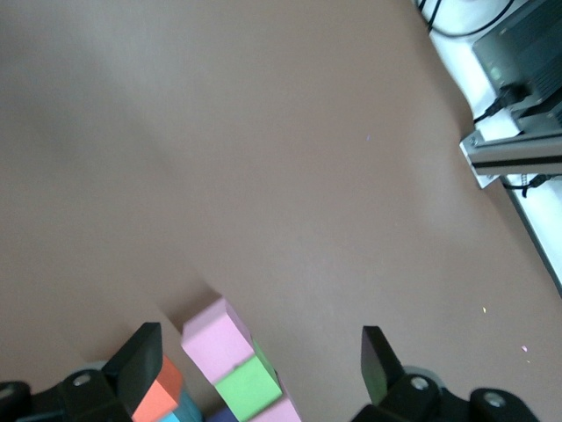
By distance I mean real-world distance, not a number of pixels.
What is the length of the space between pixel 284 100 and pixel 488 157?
29.3 cm

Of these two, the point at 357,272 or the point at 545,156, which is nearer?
the point at 545,156

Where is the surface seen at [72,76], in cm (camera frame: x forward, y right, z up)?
(38.4, -24.1, 15.8)

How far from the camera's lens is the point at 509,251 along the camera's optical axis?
0.54 metres

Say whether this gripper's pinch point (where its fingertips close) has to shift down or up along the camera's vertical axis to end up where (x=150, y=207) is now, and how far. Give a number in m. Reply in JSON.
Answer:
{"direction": "up", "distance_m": 0.071}

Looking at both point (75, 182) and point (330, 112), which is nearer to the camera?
point (75, 182)

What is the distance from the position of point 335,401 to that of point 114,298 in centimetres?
33.7

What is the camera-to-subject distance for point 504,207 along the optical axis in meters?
0.53

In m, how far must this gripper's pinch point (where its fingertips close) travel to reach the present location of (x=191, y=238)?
0.29

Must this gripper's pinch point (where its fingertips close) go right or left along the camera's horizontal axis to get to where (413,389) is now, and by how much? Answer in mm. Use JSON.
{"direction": "right", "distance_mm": 49}

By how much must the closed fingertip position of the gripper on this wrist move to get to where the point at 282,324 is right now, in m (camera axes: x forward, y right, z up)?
(0.300, 0.008, -0.088)

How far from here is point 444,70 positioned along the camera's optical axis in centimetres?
48.7

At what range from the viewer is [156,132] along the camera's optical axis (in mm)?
409

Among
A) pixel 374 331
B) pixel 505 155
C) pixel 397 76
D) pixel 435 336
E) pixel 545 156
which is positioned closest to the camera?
pixel 374 331

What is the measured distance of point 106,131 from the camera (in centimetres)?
39.7

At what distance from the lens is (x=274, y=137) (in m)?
0.44

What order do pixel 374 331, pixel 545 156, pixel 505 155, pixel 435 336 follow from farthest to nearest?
pixel 435 336
pixel 505 155
pixel 545 156
pixel 374 331

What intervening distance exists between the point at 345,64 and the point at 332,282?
0.30 m

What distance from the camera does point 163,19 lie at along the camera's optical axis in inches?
15.76

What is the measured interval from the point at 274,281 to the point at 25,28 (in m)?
0.41

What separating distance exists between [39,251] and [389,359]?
0.42 meters

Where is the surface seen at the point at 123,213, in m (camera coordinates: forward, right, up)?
(0.408, -0.193, 0.002)

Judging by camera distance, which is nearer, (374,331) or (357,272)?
(374,331)

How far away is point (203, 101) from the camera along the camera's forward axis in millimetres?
418

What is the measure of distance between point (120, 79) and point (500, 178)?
0.55 meters

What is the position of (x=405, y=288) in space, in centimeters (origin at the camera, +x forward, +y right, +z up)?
(50.2, 18.0, -10.9)

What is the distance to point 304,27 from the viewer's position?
1.436 ft
